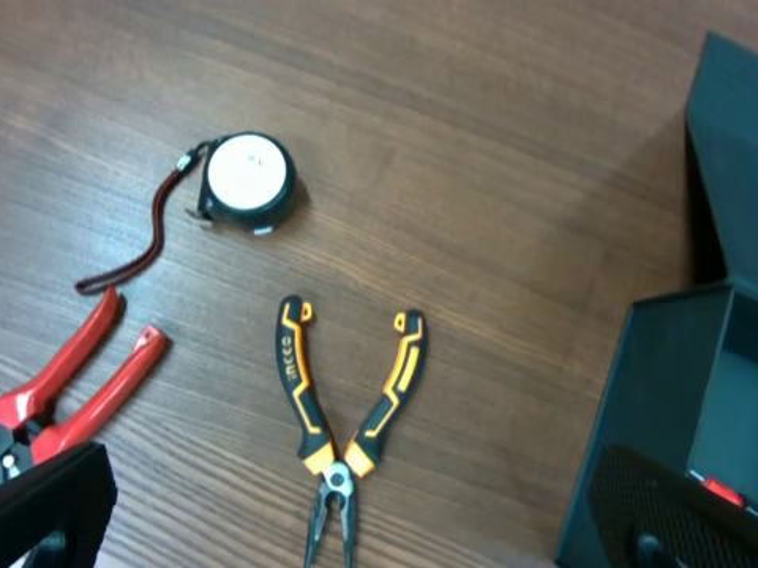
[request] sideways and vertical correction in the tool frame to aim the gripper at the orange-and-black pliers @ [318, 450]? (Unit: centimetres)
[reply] left by 2.1 and down by 13.9
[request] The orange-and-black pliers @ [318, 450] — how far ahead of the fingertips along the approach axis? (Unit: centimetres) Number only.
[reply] 14.8
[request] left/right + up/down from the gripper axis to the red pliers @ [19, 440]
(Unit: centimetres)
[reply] left by 18.3 and down by 12.6
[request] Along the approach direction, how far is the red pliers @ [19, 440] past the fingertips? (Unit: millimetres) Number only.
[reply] 140
